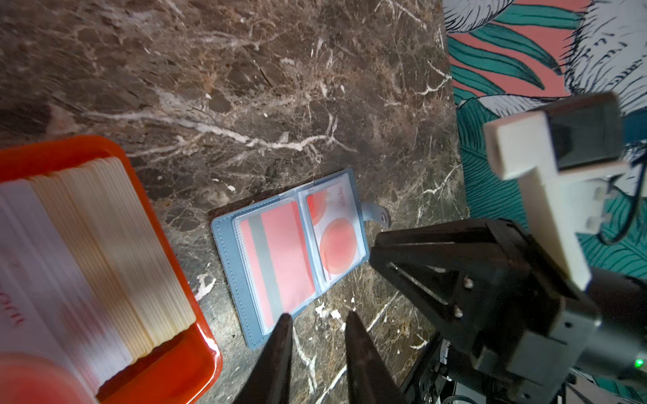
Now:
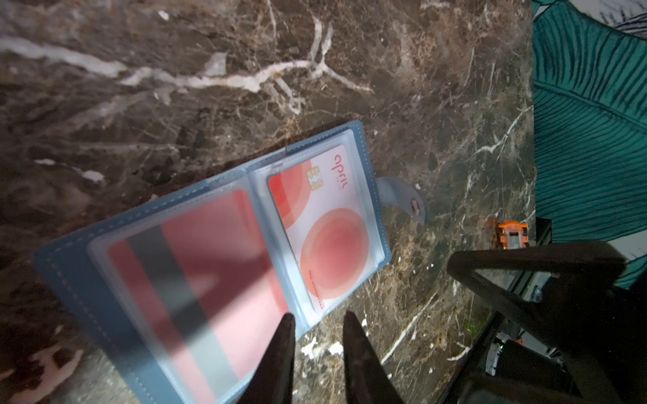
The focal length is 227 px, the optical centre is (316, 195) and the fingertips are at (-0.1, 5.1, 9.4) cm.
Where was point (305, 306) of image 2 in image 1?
[320, 277]
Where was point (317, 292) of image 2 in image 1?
[327, 267]
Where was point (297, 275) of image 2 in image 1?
[317, 255]
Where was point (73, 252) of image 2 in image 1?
[227, 223]
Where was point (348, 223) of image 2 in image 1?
[345, 228]
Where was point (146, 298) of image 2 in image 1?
[251, 253]
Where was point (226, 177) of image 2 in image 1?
[287, 194]
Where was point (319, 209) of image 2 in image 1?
[330, 217]
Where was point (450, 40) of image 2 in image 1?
[402, 123]
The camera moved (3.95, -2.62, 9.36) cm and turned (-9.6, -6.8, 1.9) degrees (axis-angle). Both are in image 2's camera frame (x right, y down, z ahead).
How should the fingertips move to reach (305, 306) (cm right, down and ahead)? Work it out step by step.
Match in image 1: (320, 277)
Lens distortion: small
Corrected for the turn = (320, 277) rotated by (9.6, 6.8, -1.9) degrees = (348, 236)
Disparity in y = 236 − 306 = -70 px
Pixels from centre = 236 − 195 = 41 px
Depth = (focal length × move down − pixels from centre × move ahead) / disparity = (227 × (-2.62) − 41 × 9.36) / (-70) = (-594.74 − 383.76) / (-70) = -978.5 / (-70) = 14.0 cm
Right of the camera ≈ -0.7 cm
Down from the camera ≈ 6.5 cm
Offset = (right, down, depth) − fingertips = (-0.7, 6.5, 14.0) − (-0.1, 5.1, 9.4) = (-0.6, 1.4, 4.6) cm
Between the fingers? no
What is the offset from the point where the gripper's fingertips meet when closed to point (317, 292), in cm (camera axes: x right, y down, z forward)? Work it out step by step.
Match in image 1: (327, 267)
Lens distortion: small
Corrected for the turn = (327, 267) rotated by (9.6, 6.8, -1.9) degrees = (355, 227)
Disparity in y = 227 − 292 = -65 px
Pixels from centre = 227 − 195 = 32 px
Depth = (focal length × move down − pixels from centre × move ahead) / disparity = (227 × (-2.62) − 32 × 9.36) / (-65) = (-594.74 − 299.52) / (-65) = -894.26 / (-65) = 13.8 cm
Right of the camera ≈ 0.1 cm
Down from the camera ≈ 5.5 cm
Offset = (right, down, depth) − fingertips = (0.1, 5.5, 13.8) − (-0.1, 5.1, 9.4) = (0.2, 0.4, 4.4) cm
Between the fingers? no
